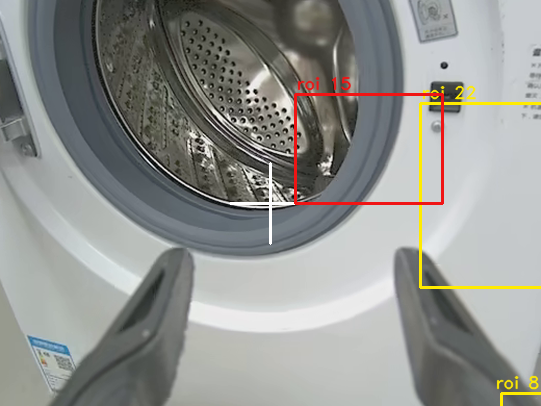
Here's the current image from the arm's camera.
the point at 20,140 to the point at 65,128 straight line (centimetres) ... 5.9
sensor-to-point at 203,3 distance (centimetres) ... 81.4
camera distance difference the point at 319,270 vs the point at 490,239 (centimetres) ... 9.3
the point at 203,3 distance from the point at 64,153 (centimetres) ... 39.3
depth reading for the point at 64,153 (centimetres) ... 53.7
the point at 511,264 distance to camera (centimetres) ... 39.6
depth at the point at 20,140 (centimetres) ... 54.0
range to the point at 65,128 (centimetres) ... 52.1
